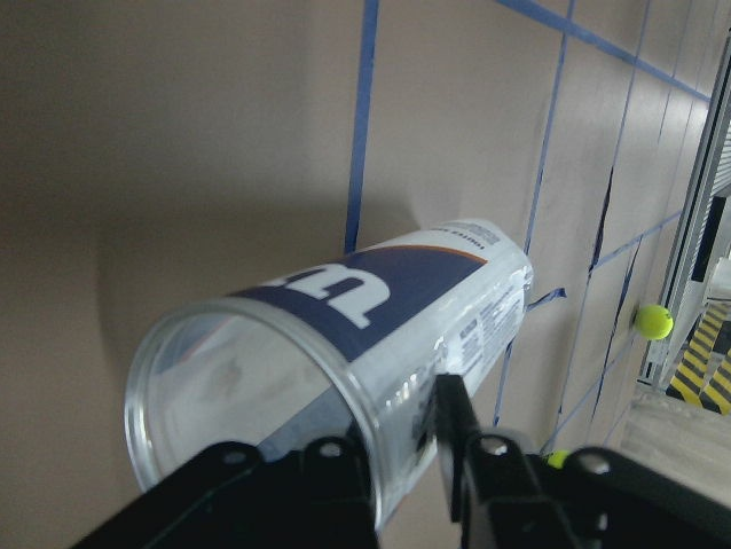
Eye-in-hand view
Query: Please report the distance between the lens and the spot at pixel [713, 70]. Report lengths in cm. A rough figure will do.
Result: 101 centimetres
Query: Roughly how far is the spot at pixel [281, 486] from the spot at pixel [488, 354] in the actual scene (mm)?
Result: 118 millimetres
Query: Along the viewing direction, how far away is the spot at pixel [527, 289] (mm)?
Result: 260 millimetres
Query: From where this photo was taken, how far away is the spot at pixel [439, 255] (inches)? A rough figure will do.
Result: 8 inches
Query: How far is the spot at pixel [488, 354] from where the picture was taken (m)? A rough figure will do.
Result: 0.20 metres
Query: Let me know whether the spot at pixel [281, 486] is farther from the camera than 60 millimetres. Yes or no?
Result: yes
